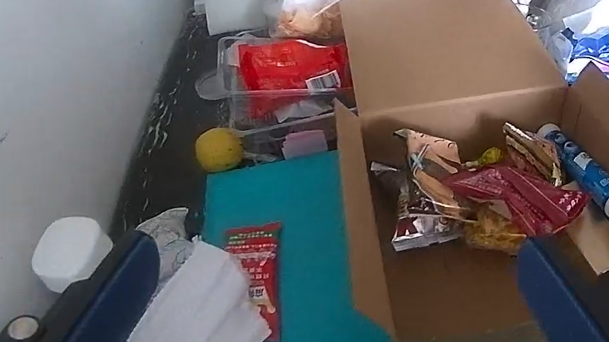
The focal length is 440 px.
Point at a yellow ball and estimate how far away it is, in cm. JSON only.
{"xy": [218, 150], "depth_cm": 49.5}
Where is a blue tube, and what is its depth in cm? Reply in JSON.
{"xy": [588, 171], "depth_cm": 35.7}
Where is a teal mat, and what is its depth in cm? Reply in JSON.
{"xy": [307, 196], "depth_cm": 46.2}
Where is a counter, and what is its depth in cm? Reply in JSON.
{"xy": [172, 111], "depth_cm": 65.1}
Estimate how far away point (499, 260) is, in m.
0.359
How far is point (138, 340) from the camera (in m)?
0.300
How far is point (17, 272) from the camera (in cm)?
29.1
